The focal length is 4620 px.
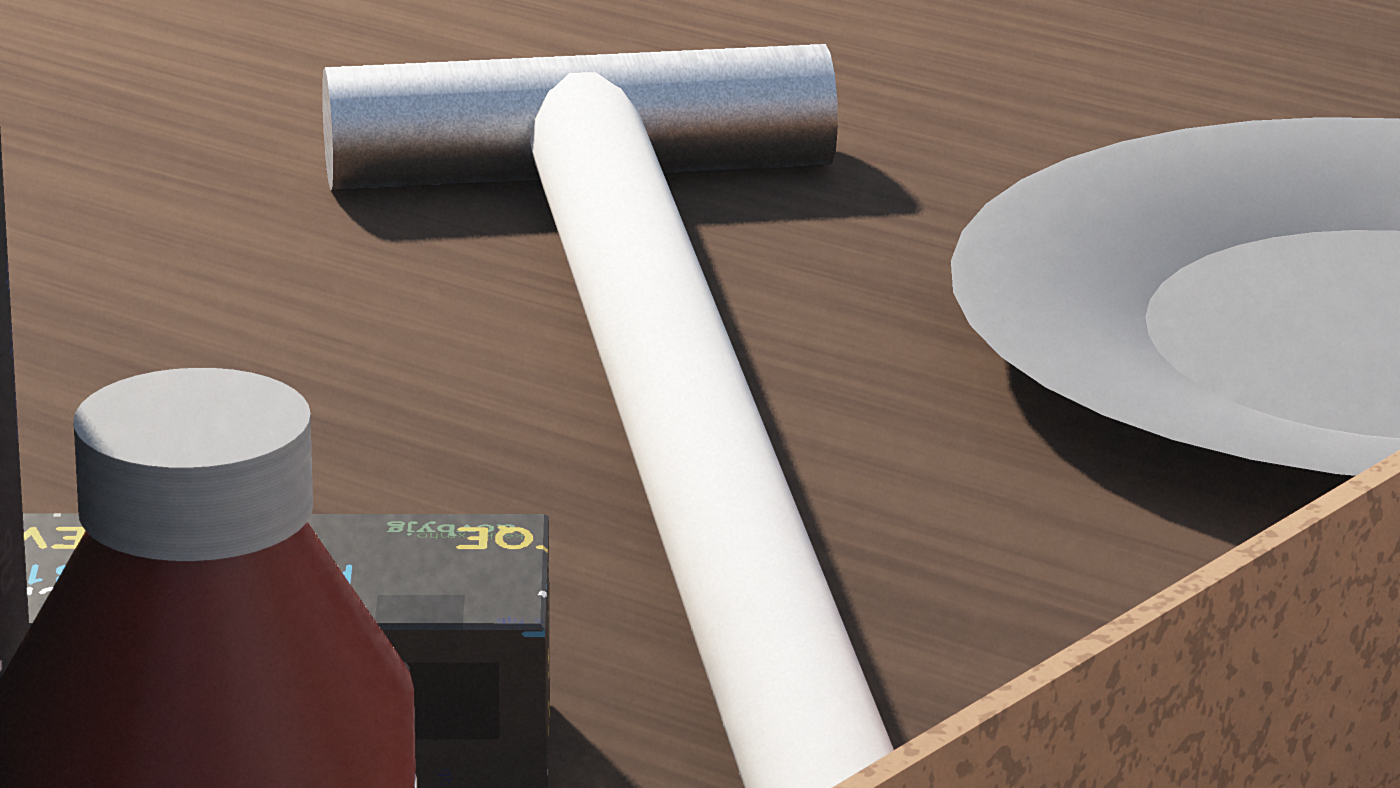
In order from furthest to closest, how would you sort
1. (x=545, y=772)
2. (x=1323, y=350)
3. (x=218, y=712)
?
(x=1323, y=350)
(x=545, y=772)
(x=218, y=712)

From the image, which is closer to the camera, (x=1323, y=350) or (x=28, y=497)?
(x=28, y=497)

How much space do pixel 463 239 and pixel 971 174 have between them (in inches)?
4.60

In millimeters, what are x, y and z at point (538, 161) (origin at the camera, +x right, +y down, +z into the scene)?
(-34, -50, 984)

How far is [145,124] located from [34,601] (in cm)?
30.7

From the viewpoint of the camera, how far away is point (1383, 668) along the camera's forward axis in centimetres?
72.2

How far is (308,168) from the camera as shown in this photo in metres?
1.017

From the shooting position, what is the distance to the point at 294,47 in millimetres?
1086

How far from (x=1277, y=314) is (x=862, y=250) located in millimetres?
93

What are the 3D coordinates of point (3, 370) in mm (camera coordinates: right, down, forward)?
(-93, -3, 615)

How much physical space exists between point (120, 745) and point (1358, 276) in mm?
436

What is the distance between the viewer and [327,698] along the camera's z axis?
23.14 inches

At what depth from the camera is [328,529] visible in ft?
2.536

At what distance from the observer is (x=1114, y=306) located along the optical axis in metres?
0.935

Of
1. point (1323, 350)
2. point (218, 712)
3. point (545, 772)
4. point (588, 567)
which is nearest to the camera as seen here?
point (218, 712)

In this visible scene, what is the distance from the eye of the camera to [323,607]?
0.591m

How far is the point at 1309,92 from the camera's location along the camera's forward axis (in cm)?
106.5

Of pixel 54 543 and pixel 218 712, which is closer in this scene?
pixel 218 712

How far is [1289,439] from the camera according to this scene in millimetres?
867

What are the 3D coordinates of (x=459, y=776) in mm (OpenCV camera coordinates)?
(-39, 62, 754)

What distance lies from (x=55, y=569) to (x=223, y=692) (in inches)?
7.23

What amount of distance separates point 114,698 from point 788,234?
1.377 feet
